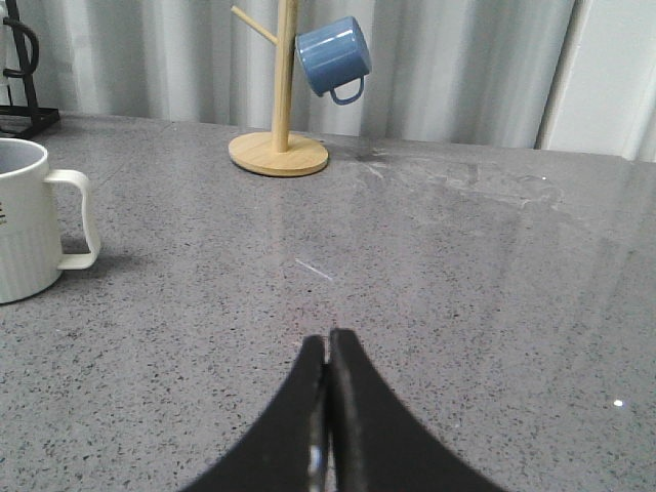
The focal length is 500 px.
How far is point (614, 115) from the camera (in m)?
0.72
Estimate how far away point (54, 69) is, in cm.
73.4
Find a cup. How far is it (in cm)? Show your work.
Position in the image: (333, 51)
Edges: (306, 76), (368, 52)
Span in the image = sqrt((368 - 306)^2 + (76 - 52)^2) = 66 px
Real span: about 7.4 cm
Depth = focal length * real span / span in the image = 500 * 7.4 / 66 = 56.1 cm
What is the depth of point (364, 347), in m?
0.33
